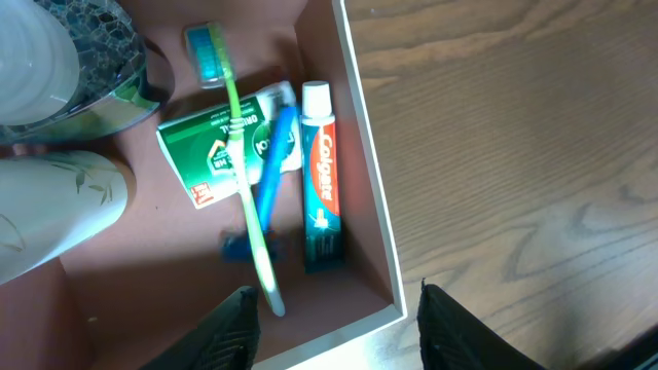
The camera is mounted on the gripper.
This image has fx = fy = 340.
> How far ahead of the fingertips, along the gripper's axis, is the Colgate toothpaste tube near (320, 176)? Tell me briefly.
13.0 cm from the fingertips.
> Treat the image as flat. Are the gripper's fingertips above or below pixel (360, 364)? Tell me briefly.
The gripper's fingertips appear above pixel (360, 364) in the image.
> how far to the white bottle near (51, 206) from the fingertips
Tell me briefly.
I'd put it at 11.6 cm.
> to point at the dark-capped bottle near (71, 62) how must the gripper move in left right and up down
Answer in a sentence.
8.6 cm to the left and 6.1 cm up should do it.
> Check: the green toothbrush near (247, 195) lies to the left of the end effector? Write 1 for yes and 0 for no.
1
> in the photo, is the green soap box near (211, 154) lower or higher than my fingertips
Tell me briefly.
The green soap box near (211, 154) is higher in the photo.
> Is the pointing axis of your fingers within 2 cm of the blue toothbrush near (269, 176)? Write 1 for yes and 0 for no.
0
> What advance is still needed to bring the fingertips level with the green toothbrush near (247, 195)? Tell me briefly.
Roughly 11.2 cm ahead of the tips.
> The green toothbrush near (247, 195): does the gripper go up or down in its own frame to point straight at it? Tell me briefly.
The gripper should go down.
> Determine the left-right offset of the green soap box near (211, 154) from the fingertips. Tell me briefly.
Something like 7.4 cm to the left.
